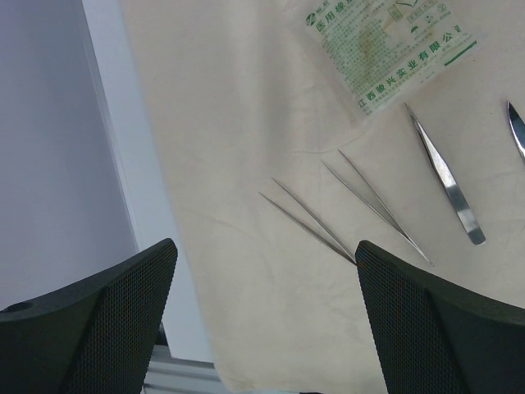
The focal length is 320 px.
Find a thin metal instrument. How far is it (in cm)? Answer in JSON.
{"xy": [447, 180], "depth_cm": 24.9}
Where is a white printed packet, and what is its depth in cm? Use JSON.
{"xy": [378, 49], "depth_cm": 20.7}
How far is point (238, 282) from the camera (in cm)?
33.0
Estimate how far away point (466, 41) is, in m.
0.189
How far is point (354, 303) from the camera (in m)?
0.306
